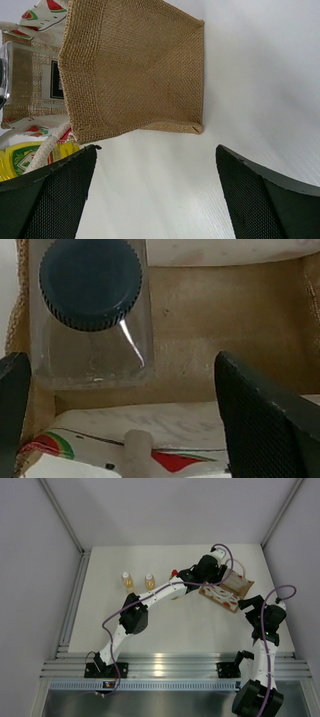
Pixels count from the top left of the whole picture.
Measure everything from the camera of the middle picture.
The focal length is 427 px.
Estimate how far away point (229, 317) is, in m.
0.324
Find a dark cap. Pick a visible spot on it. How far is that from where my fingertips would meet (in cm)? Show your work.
Where the fingertips would meet: pixel (118, 362), depth ≈ 14.9 cm
Dark cap: pixel (89, 281), depth ≈ 14.5 cm
Forward = object depth - fingertip depth = 14.5 - 14.9 = -0.4 cm
Right of the fingertips ≈ -1.0 cm
Down from the fingertips ≈ -2.8 cm
Straight-line distance = √(forward² + right² + down²) = √((-0.4)² + (-1.0)² + (-2.8)²) = 3.0 cm
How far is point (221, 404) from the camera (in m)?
0.139
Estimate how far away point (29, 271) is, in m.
0.164
